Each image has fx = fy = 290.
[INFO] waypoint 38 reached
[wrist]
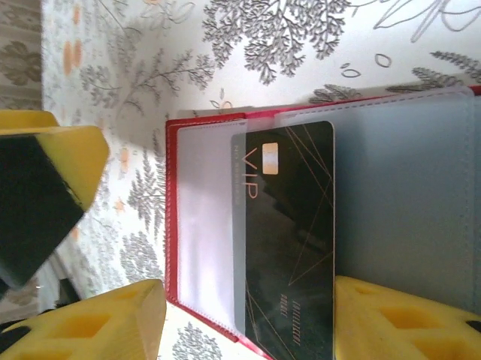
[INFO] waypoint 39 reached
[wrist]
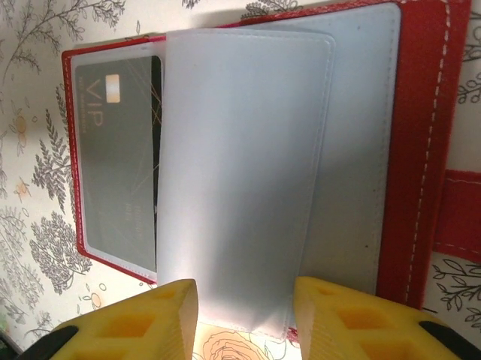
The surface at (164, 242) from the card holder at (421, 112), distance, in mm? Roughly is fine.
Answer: 95 mm.
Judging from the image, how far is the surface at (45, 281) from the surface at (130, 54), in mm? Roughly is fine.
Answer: 175 mm.
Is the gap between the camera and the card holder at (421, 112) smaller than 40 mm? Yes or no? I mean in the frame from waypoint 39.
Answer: No.
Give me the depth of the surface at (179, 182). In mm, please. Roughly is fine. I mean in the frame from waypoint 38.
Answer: 167 mm.
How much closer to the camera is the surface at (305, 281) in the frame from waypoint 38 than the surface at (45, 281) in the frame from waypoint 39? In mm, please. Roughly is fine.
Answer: 109 mm.
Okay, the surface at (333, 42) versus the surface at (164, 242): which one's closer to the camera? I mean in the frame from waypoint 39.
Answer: The surface at (333, 42).
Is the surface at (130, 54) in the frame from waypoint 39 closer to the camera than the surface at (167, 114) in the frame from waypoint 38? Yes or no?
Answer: Yes.
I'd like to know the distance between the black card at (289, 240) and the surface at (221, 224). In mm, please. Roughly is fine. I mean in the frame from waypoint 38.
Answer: 47 mm.
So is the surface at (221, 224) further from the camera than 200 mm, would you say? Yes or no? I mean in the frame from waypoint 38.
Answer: No.
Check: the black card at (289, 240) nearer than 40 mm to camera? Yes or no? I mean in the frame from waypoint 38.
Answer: No.
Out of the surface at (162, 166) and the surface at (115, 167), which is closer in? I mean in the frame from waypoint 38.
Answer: The surface at (162, 166).
